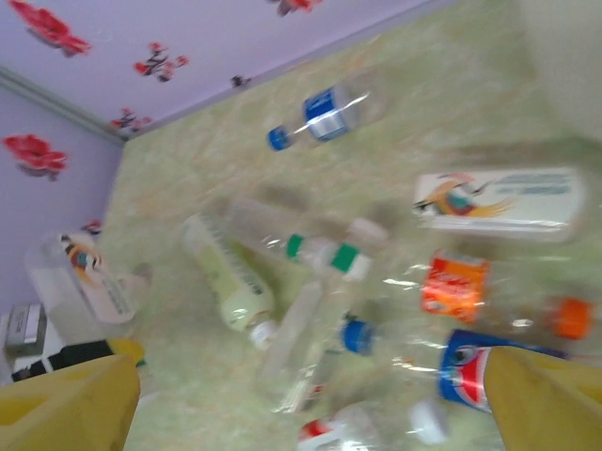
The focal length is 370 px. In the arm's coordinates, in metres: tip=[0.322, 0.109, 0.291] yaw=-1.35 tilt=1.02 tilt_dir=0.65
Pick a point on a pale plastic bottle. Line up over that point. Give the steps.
Pale plastic bottle: at (354, 102)
Going straight down, the gripper lands at: (502, 386)
Offset right in the picture ~ -0.082 m
Offset up in the picture ~ 0.318 m
Picture right, in the arm's axes = (cos(yaw), sin(yaw)) = (cos(-1.35), sin(-1.35)) = (0.219, -0.976)
Picture up, in the arm's axes = (-sin(yaw), cos(yaw)) = (0.976, 0.219)
Move = offset right * picture right + offset up * picture up = -0.082 * (0.219, -0.976) + 0.318 * (0.976, 0.219) = (0.292, 0.150) m
Goal = tip + move = (0.322, 0.109) + (0.292, 0.150) = (0.614, 0.259) m
Length of the move = sqrt(0.292**2 + 0.150**2) = 0.328 m
Lined up before moving (within 0.02 m)? 0.328 >= 0.02, so no
